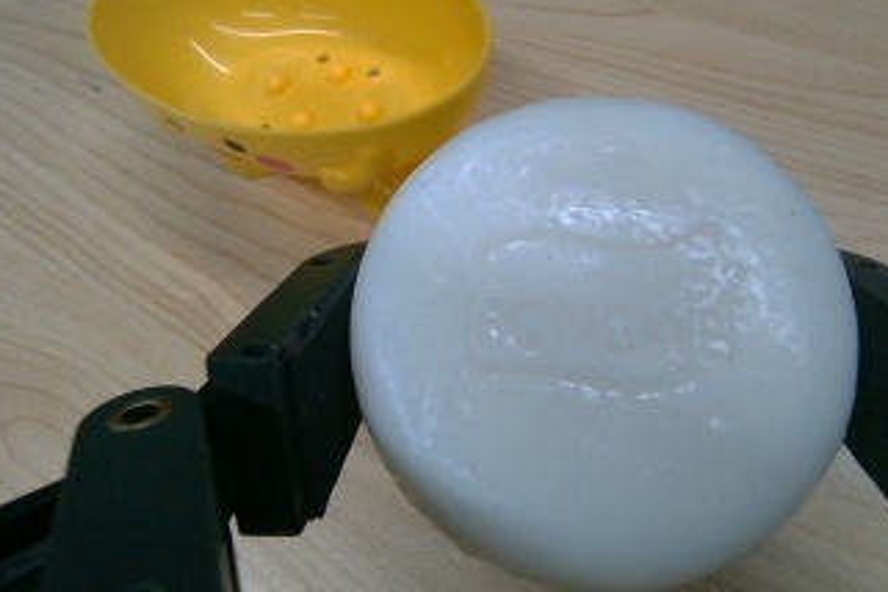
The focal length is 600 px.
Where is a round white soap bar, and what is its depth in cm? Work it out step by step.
Pixel: (607, 349)
Edges: (352, 344), (856, 344)
Size in pixels = 856 - 352 = 504 px
Actual size: about 6.1 cm
Depth = focal length * actual size / size in pixels = 600 * 6.1 / 504 = 7.3 cm
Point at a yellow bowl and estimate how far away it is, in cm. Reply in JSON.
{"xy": [289, 40], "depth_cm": 20.1}
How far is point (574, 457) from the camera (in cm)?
6.5
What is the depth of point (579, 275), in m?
0.071
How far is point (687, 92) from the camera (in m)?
0.206
